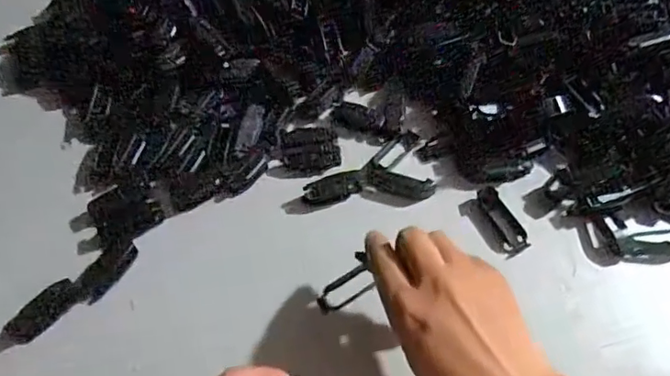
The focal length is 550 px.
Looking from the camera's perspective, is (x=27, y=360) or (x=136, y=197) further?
(x=136, y=197)

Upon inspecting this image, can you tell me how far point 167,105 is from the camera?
45.5cm

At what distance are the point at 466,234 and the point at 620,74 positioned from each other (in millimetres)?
182

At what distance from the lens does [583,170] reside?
0.441 m

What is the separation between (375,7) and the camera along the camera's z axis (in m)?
0.483

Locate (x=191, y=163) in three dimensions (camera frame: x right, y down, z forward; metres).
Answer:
(-0.115, -0.019, 0.440)

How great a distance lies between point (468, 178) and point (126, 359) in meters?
0.295

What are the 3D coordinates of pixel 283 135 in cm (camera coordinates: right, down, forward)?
(-4.3, -4.4, 46.0)

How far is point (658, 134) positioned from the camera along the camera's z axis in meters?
0.435

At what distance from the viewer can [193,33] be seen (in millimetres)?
461

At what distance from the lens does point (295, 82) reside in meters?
0.471

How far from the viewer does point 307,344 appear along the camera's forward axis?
1.261ft

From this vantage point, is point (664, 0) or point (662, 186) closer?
point (662, 186)

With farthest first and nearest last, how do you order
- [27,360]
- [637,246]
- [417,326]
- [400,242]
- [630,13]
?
[630,13]
[637,246]
[27,360]
[400,242]
[417,326]

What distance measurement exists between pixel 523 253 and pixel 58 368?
34.1 cm

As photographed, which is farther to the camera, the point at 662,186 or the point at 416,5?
the point at 416,5

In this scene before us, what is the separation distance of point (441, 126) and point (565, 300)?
0.551 ft

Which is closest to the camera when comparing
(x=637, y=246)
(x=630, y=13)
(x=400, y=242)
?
(x=400, y=242)

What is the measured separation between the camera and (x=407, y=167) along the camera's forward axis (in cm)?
45.8

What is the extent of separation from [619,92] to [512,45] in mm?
92

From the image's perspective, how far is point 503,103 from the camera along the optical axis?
1.491ft

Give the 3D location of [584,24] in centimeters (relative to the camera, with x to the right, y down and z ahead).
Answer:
(20.8, -13.7, 45.9)

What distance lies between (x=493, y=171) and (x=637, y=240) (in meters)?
0.119
